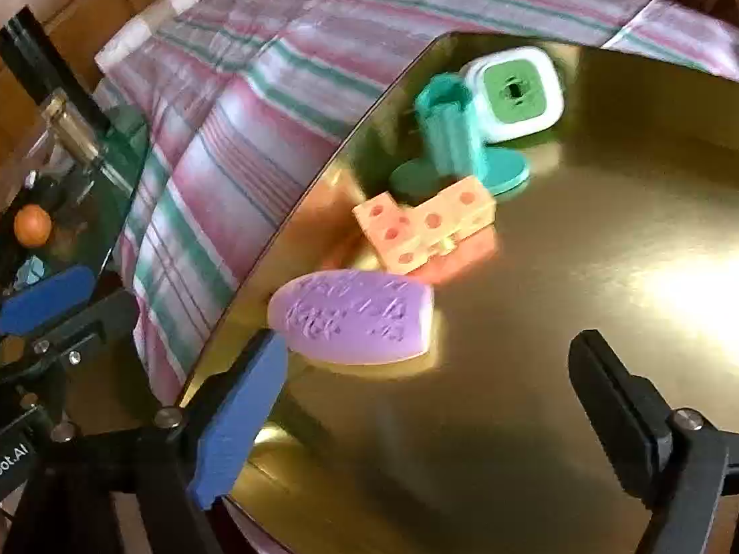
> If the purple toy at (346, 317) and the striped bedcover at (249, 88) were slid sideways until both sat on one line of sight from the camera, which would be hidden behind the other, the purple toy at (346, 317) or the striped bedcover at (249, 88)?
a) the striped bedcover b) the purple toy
a
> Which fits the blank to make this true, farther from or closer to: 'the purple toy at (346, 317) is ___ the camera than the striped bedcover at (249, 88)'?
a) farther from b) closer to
b
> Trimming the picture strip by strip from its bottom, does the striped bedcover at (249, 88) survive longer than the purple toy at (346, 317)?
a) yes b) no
a
